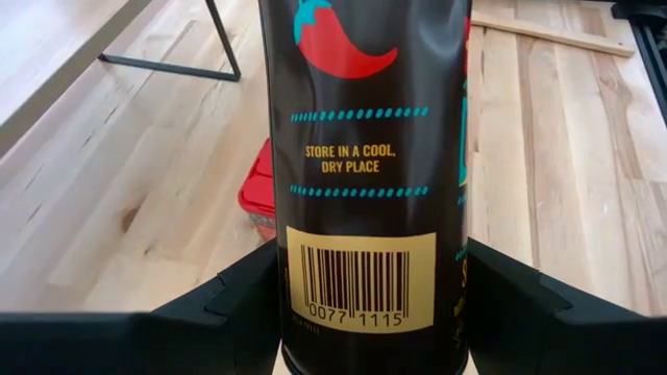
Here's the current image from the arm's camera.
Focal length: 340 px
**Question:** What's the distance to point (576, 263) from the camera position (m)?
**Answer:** 0.277 m.

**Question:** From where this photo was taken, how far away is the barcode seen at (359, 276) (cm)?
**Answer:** 6.9 cm.

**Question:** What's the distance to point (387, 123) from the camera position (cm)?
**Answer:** 6.4 cm.

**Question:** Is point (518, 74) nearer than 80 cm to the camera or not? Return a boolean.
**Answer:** True

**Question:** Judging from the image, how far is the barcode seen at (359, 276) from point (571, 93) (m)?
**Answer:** 0.423 m.

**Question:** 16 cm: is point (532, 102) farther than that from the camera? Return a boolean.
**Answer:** True

